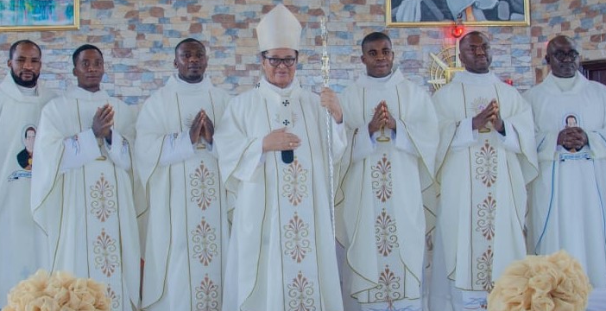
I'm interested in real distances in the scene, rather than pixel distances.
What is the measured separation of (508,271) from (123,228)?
261 centimetres

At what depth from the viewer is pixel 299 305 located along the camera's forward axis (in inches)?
165

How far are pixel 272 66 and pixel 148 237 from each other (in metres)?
1.29

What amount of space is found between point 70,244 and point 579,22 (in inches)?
314

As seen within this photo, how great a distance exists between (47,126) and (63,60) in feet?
19.3

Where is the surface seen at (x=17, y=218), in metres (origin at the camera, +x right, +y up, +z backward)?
(-1.71, -0.38, -4.43)

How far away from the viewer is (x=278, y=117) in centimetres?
439

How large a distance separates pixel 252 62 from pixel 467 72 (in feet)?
17.7

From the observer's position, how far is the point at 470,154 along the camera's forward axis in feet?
15.6

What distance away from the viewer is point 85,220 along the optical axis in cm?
437

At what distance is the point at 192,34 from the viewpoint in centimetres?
996

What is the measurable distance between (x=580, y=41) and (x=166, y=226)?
7449 millimetres

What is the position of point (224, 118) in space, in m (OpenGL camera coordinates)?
(-0.47, 0.22, -4.44)

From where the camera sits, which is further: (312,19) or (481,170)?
(312,19)

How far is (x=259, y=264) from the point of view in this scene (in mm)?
4270

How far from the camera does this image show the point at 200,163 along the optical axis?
14.8 feet

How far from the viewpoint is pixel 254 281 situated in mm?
4236

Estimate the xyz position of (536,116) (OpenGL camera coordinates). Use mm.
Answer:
(1561, 262, -5023)

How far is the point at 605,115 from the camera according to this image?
4931mm

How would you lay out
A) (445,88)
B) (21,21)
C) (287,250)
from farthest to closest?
(21,21), (445,88), (287,250)

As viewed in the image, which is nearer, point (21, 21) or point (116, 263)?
point (116, 263)

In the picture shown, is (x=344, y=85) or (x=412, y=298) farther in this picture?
(x=344, y=85)

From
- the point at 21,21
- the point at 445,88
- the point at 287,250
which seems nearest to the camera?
the point at 287,250
